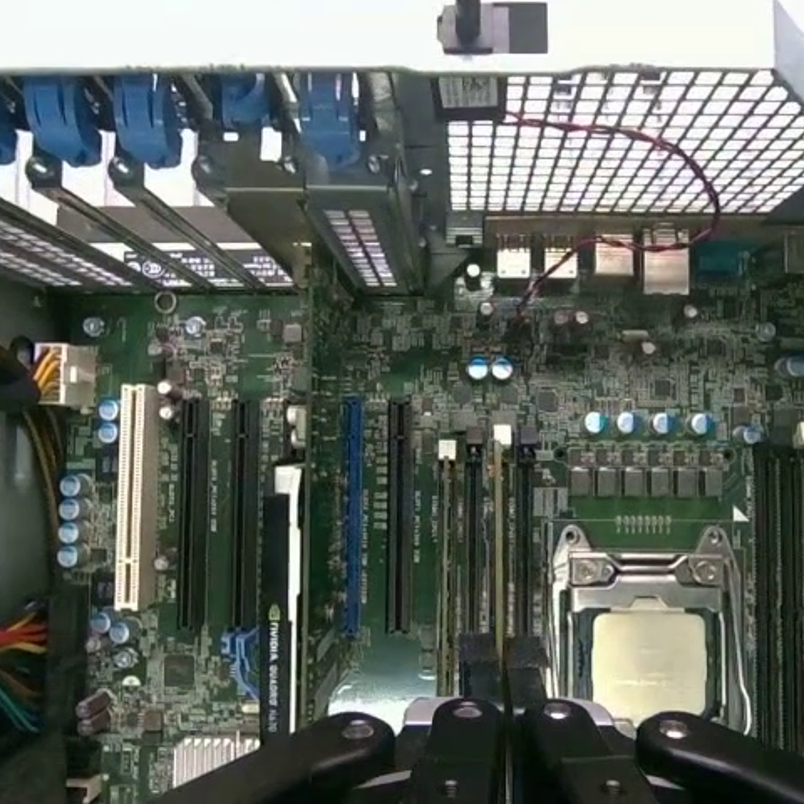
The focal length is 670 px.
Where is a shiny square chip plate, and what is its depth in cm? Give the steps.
Position in the image: (647, 659)
Edge pixels: (592, 664), (706, 664)
Apparent span = 706 - 592 = 114 px
Actual span ≈ 4.3 cm
Depth = focal length × actual span / apparent span = 670 × 4.3 / 114 = 25.3 cm
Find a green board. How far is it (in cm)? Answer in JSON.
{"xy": [427, 359], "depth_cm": 26.6}
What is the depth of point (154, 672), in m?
0.26
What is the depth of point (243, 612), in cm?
25.7
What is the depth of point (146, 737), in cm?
25.7
